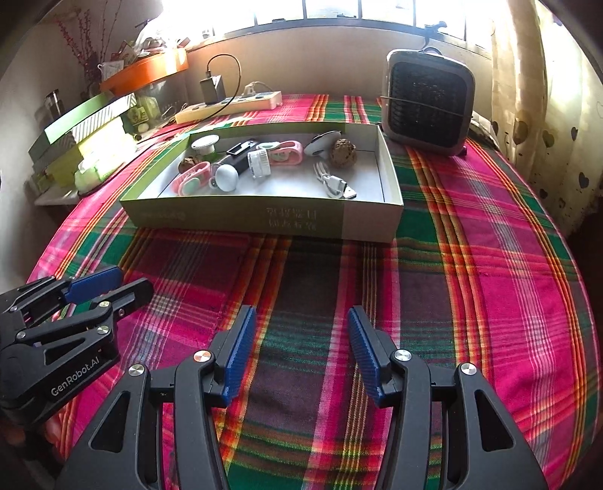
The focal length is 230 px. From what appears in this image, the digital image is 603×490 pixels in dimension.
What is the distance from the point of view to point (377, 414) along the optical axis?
91 mm

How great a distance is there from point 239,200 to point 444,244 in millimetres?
155

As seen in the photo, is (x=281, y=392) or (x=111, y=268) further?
(x=111, y=268)

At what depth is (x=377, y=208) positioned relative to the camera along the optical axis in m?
0.135

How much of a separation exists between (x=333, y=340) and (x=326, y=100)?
19.27 inches

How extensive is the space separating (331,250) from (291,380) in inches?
3.52

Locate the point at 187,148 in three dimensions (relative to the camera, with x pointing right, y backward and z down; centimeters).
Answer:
(-14.9, -25.9, -13.8)

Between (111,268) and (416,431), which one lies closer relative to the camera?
(416,431)

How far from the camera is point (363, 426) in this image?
8.8 cm

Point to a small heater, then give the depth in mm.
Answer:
[428, 102], 199 mm

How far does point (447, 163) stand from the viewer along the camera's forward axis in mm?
234

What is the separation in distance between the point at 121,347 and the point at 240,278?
106mm

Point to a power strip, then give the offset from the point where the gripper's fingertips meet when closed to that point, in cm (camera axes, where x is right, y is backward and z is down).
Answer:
(230, 106), offset (-14.7, -27.4, -34.5)

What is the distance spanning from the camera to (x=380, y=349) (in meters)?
0.080

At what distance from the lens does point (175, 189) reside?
0.214 m

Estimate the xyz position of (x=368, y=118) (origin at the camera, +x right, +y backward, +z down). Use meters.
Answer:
(0.119, -0.341, -0.233)

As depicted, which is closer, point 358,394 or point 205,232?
point 358,394

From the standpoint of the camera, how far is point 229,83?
0.525 metres

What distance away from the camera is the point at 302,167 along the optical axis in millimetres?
229
